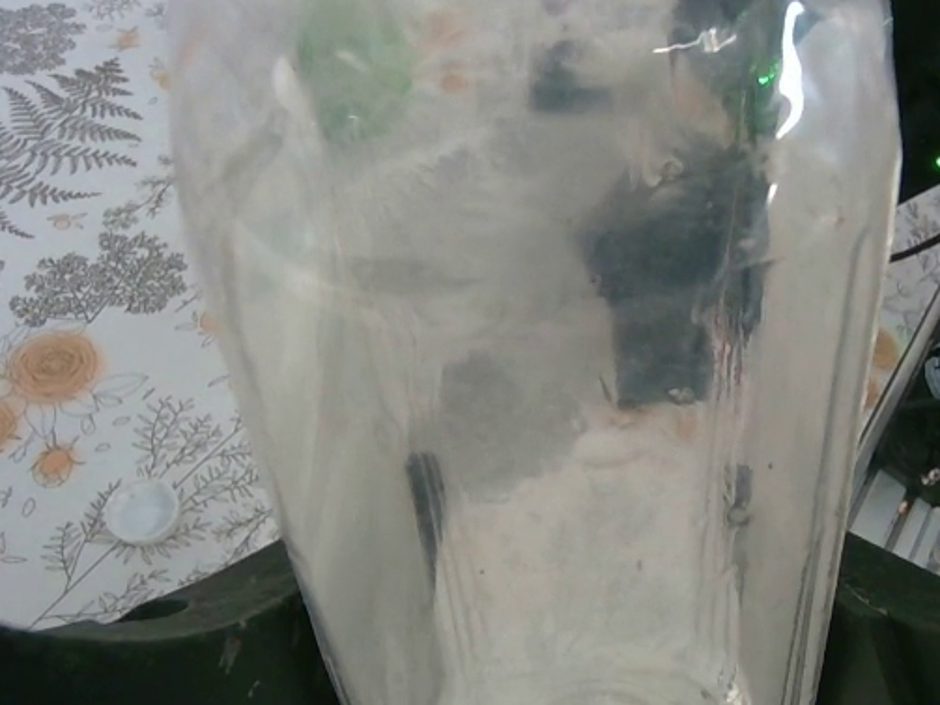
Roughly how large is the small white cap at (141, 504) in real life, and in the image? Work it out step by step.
Actual span ≈ 3.1 cm
Edges: (141, 481), (141, 545)
Span in pixels = 545 - 481 = 64 px
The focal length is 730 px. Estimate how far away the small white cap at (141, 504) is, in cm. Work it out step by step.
Depth = focal length * actual span / span in pixels = 730 * 3.1 / 64 = 35.4 cm
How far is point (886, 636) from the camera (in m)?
0.066
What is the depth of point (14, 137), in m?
0.426
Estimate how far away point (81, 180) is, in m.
0.424
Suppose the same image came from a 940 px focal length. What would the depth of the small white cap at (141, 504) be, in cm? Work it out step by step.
Depth = focal length * actual span / span in pixels = 940 * 3.1 / 64 = 45.5 cm
